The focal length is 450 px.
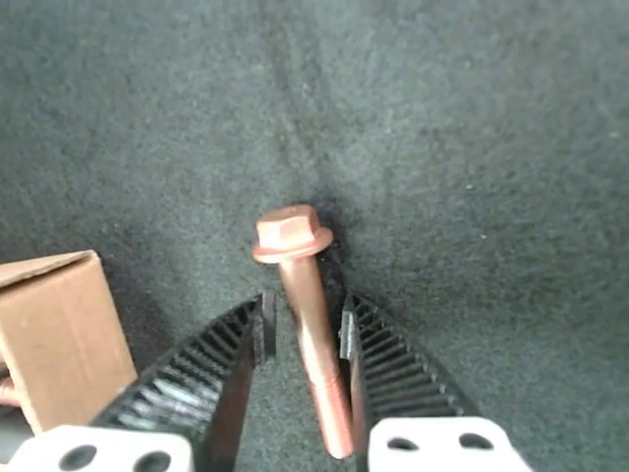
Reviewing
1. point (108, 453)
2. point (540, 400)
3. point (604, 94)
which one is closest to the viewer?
point (108, 453)

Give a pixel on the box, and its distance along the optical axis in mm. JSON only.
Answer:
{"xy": [59, 333], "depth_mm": 160}

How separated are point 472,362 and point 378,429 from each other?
8.7 centimetres

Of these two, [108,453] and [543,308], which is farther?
[543,308]

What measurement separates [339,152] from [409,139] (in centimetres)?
2.2

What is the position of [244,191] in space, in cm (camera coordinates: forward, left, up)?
(15.8, 2.2, 1.4)

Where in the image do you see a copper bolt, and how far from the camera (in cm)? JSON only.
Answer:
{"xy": [305, 333], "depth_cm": 14.1}

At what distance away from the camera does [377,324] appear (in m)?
0.12

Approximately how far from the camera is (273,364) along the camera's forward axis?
0.18m

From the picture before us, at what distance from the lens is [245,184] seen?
15.7 cm

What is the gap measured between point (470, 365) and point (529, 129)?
7.9cm

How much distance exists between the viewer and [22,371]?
0.14 metres

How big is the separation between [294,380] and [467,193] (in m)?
0.10

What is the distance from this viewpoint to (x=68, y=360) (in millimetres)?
162

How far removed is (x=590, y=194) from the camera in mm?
127

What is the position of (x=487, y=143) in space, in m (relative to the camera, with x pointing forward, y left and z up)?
(0.131, -0.053, 0.025)

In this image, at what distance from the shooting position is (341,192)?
0.484 feet

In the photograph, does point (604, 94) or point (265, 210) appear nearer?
point (604, 94)

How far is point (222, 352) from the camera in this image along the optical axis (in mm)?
102
